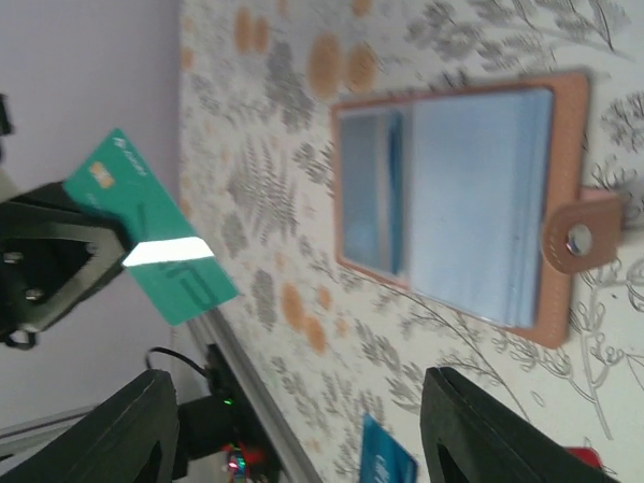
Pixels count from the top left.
Give the straight-line distance between the blue VIP card @ (386, 462) and the tool tip. In centimeters, please. Digits only.
Answer:
24.2
